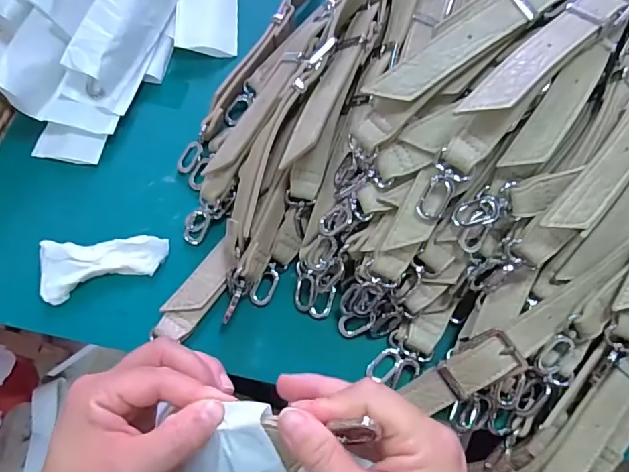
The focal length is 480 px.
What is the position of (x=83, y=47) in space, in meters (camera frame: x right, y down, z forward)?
(-0.192, -0.156, 0.402)

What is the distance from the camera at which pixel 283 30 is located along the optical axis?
1.475ft

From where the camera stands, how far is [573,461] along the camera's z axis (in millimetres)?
319

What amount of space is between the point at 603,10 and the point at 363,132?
0.17 m

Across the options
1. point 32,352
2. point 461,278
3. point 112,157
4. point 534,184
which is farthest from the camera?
point 32,352

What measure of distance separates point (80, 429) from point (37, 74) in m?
0.30

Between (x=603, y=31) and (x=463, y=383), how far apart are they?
24.0cm

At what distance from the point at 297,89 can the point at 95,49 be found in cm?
18.4

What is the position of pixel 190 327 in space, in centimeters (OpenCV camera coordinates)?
(-9.2, 6.8, 35.9)

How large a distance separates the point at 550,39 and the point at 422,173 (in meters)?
0.11

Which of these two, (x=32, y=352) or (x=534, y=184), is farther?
(x=32, y=352)

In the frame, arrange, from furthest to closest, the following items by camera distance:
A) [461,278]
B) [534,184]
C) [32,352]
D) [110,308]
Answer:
[32,352] → [110,308] → [461,278] → [534,184]

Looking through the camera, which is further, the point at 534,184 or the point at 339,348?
the point at 339,348

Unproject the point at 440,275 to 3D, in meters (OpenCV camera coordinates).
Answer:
(0.087, 0.027, 0.333)

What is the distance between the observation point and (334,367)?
0.36 metres

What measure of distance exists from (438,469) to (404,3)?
0.33 metres

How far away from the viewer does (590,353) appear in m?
0.32

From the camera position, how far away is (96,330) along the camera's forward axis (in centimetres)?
36.7

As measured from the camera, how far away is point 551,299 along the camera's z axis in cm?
31.2

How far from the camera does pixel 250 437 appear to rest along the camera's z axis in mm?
235

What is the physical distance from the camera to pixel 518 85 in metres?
0.28

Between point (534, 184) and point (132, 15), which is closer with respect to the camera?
point (534, 184)

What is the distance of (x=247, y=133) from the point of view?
14.70 inches
